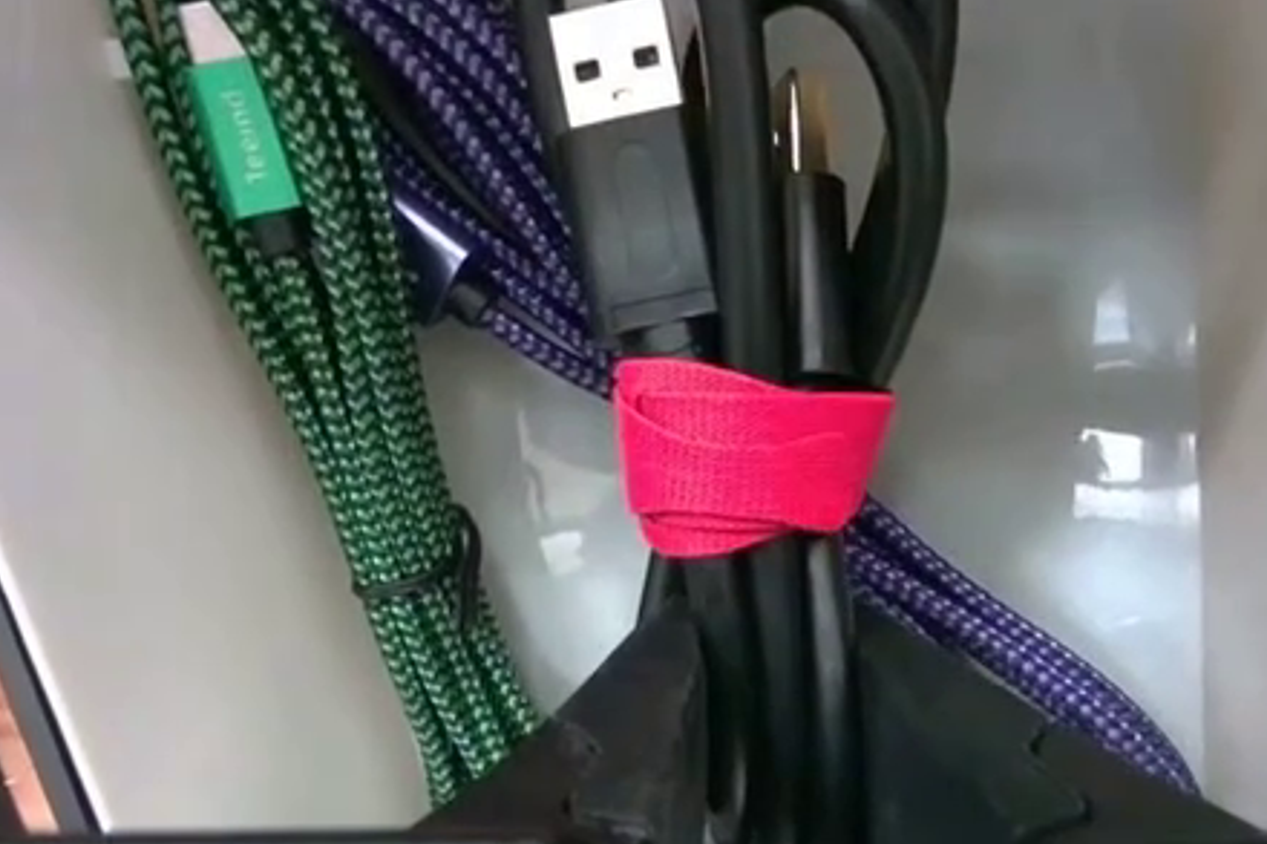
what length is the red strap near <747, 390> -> ~0.025 m
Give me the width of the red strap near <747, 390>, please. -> ~0.016 m
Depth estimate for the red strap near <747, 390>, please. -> ~0.087 m
